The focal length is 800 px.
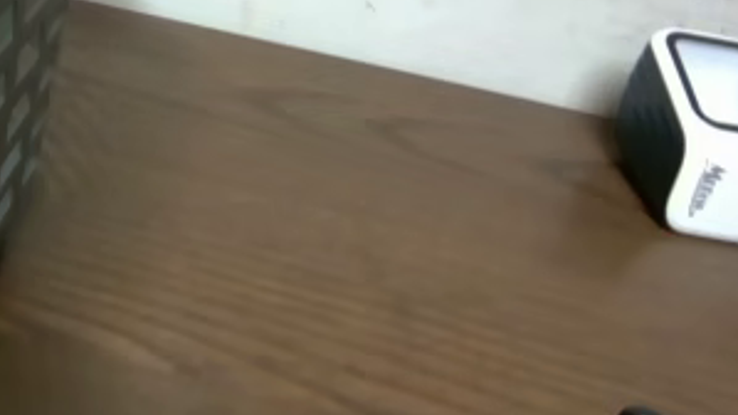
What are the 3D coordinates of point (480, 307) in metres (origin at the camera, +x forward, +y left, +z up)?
(0.412, -0.052, -0.048)

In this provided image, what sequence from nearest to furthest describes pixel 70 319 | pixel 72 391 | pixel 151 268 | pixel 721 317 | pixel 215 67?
pixel 72 391 → pixel 70 319 → pixel 151 268 → pixel 721 317 → pixel 215 67

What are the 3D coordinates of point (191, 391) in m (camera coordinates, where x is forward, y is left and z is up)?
(0.315, 0.071, -0.073)

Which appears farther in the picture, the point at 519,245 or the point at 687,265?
the point at 687,265

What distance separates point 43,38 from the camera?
0.26 metres

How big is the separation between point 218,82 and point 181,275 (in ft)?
0.67

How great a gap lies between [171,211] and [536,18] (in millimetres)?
329

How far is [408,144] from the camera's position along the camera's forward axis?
0.53 meters

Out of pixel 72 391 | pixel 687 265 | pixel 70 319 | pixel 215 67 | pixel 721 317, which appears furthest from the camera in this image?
pixel 215 67

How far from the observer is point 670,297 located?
468 mm

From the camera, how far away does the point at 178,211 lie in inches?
16.00

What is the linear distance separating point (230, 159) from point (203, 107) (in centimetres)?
6.0

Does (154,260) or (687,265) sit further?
(687,265)

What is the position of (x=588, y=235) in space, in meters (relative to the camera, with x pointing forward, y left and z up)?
(0.496, -0.123, -0.016)

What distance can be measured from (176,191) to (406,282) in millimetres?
128

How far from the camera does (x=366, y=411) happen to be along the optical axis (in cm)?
33.5

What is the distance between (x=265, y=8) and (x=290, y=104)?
11.0 cm

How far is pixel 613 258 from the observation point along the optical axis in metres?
0.48

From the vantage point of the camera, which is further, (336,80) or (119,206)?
(336,80)

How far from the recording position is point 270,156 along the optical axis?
1.554 feet

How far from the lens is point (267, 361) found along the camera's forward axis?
0.34 m

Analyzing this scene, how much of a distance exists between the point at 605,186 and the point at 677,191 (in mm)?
55

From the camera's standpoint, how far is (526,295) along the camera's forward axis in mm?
433
